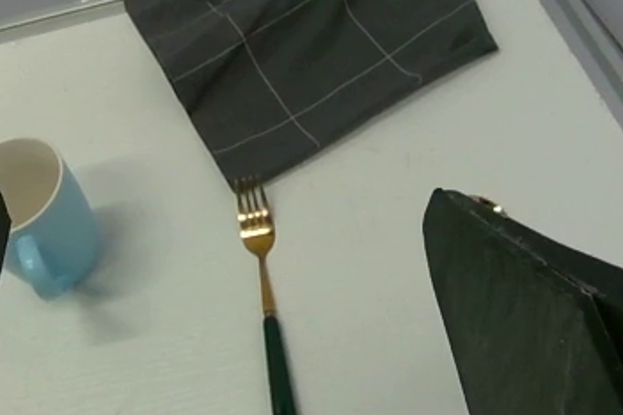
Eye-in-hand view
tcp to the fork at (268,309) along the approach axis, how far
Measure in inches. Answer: 4.8
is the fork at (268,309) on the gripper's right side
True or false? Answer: True.
